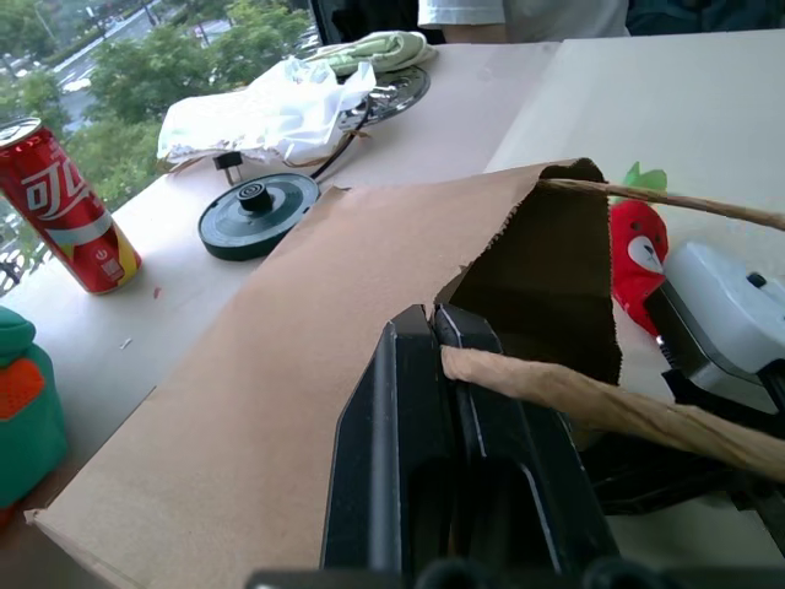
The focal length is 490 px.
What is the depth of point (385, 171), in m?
0.475
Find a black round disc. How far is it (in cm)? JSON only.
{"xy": [247, 221], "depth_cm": 43.5}
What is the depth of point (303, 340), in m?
0.146
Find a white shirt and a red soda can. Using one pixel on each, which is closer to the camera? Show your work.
White shirt: pixel (532, 21), depth ≈ 79.0 cm
Red soda can: pixel (42, 183), depth ≈ 36.8 cm
Comparison: 36.8 < 79.0
Closer to the camera: red soda can
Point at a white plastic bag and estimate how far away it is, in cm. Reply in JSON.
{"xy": [282, 119], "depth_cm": 51.1}
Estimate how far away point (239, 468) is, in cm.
12.5
